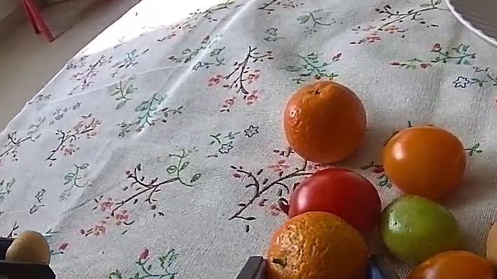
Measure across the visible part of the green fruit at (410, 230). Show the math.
Real size ≈ 2.9 cm
Endpoints: (383, 240), (453, 215)
Size in the image = √((453 − 383)² + (240 − 215)²) = 74 px
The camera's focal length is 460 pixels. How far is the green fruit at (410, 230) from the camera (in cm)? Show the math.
Distance from the camera = focal length × real size ÷ size in the image = 460 × 2.9 ÷ 74 = 18.0 cm
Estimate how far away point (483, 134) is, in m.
0.217
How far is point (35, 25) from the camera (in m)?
1.751
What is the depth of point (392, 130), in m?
0.242
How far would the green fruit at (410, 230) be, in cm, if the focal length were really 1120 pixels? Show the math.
Distance from the camera = focal length × real size ÷ size in the image = 1120 × 2.9 ÷ 74 = 43.9 cm
